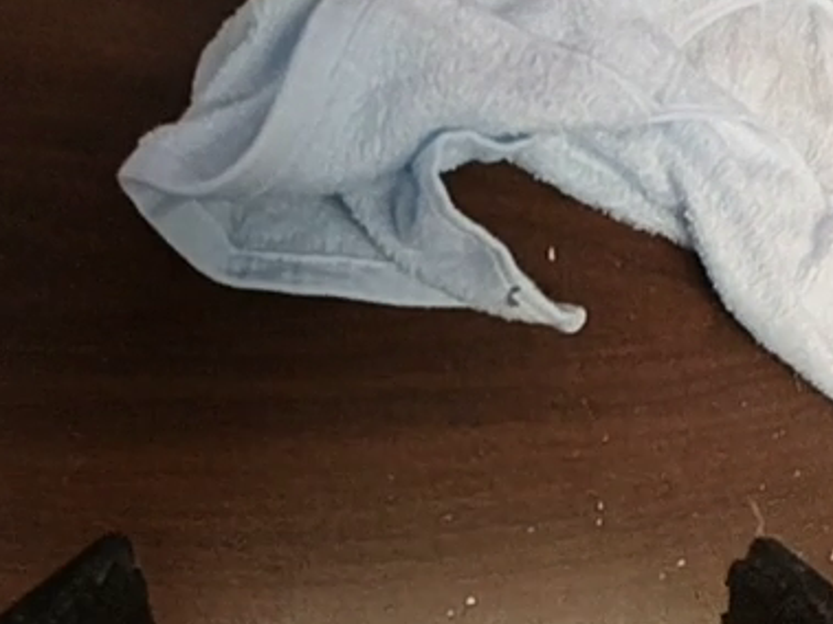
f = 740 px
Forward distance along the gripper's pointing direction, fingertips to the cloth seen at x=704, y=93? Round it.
9 inches
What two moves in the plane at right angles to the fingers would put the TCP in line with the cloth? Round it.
4 inches right; 0 inches up
